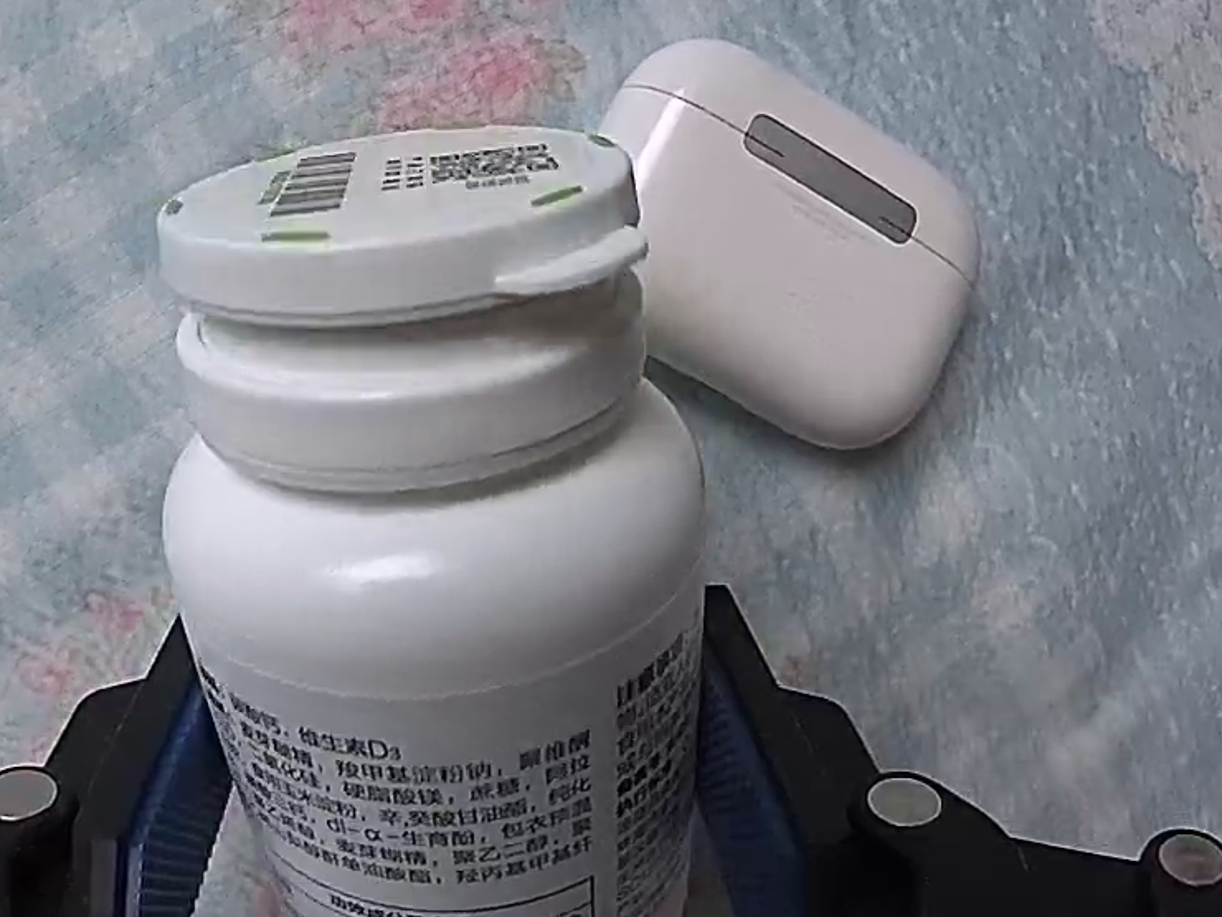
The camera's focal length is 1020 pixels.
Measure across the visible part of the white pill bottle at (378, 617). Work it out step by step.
Real span ≈ 4.2 cm
Opposite edges: (185, 621), (698, 613)
Span in pixels = √((698 - 185)² + (621 - 613)²) = 513 px
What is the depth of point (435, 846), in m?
0.077
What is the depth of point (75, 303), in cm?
13.5
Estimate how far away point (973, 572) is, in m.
0.146
